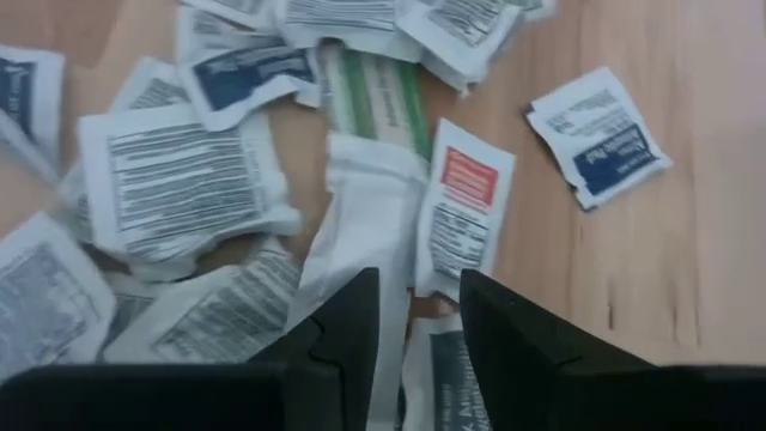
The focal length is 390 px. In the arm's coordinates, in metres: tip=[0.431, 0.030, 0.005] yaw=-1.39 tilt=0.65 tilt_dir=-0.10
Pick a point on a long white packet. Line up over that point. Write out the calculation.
Long white packet: pixel (364, 234)
Where the gripper would land: (414, 285)
Offset right in the image ~ -0.015 m
Offset up in the image ~ 0.014 m
Image right, in the arm's axes = (cos(yaw), sin(yaw)) = (cos(-1.39), sin(-1.39)) = (0.180, -0.984)
Image up, in the arm's axes = (-sin(yaw), cos(yaw)) = (0.984, 0.180)
Move = offset right * image right + offset up * image up = -0.015 * (0.180, -0.984) + 0.014 * (0.984, 0.180) = (0.011, 0.017) m
Goal = tip + move = (0.431, 0.030) + (0.011, 0.017) = (0.442, 0.047) m
Distance to move = sqrt(0.011**2 + 0.017**2) = 0.02025 m
Lined up already (within 0.02 m)? 0.02025 >= 0.02, so no
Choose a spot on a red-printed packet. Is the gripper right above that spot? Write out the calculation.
Red-printed packet: pixel (461, 222)
Where the gripper would land: (414, 285)
Offset right in the image ~ 0.016 m
Offset up in the image ~ 0.019 m
Image right, in the arm's axes = (cos(yaw), sin(yaw)) = (cos(-1.39), sin(-1.39)) = (0.180, -0.984)
Image up, in the arm's axes = (-sin(yaw), cos(yaw)) = (0.984, 0.180)
Move = offset right * image right + offset up * image up = 0.016 * (0.180, -0.984) + 0.019 * (0.984, 0.180) = (0.022, -0.012) m
Goal = tip + move = (0.431, 0.030) + (0.022, -0.012) = (0.453, 0.018) m
Distance to move = sqrt(0.022**2 + (-0.012)**2) = 0.025 m
Lined up (within 0.02 m)? 0.025 >= 0.02, so no
